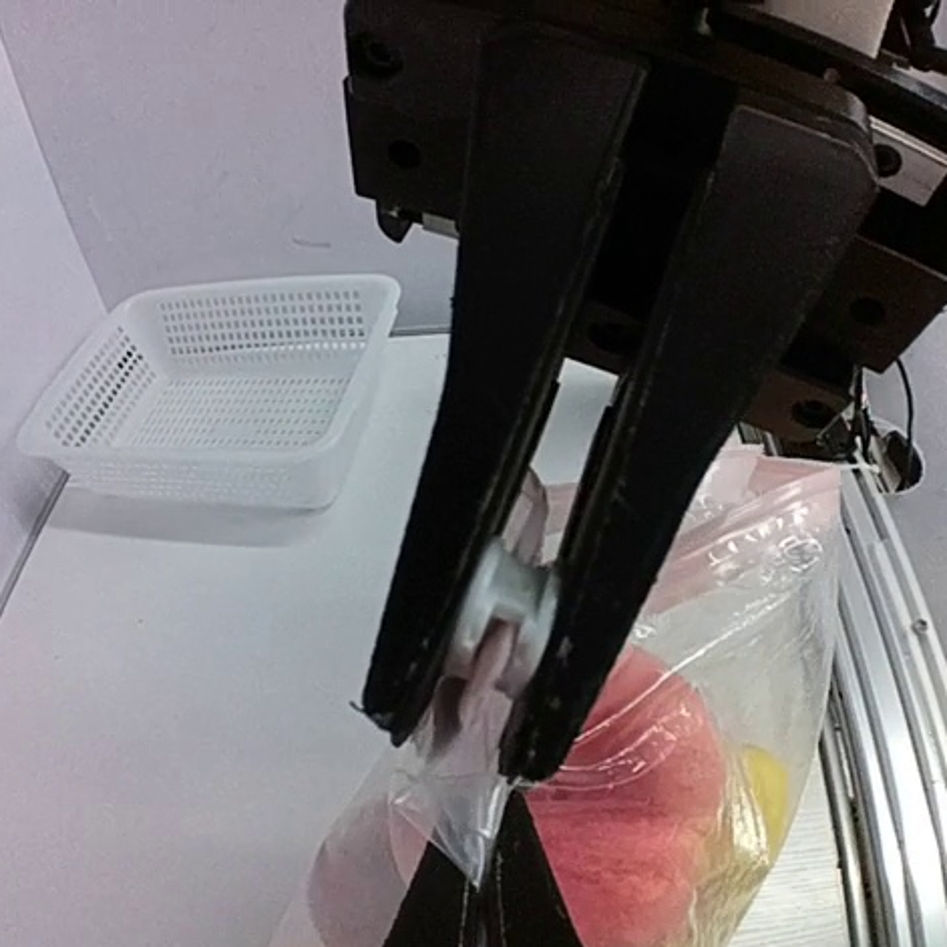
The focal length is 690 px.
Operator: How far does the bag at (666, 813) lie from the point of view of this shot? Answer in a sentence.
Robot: The photo places the bag at (666, 813) at a depth of 11.3 cm.
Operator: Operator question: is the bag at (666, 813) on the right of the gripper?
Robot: yes
